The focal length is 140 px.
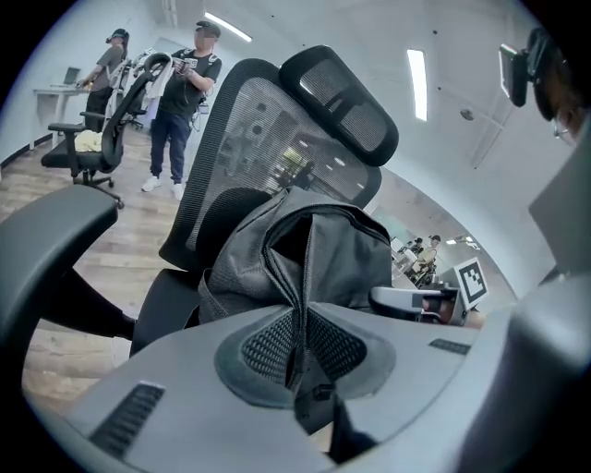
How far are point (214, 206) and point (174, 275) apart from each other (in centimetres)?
24.5

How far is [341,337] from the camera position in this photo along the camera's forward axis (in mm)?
65

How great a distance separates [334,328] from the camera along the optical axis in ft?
0.230

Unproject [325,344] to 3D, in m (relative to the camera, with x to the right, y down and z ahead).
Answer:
(0.018, 0.070, 0.076)

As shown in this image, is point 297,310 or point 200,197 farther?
point 200,197

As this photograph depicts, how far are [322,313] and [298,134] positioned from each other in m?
0.363

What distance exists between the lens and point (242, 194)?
296 millimetres

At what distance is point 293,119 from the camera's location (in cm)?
27.0

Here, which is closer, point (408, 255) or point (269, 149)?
point (269, 149)

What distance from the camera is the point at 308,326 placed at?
94 millimetres

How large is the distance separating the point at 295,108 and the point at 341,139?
14.9cm

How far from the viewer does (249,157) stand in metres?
0.270

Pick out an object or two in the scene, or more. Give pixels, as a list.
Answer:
- bag (318, 255)

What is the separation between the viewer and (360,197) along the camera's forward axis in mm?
447

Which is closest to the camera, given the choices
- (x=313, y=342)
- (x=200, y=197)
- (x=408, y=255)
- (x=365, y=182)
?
(x=313, y=342)

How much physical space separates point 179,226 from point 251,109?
0.294 metres

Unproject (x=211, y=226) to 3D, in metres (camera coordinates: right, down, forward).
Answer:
(-0.197, -0.022, 0.291)

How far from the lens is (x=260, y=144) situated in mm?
268
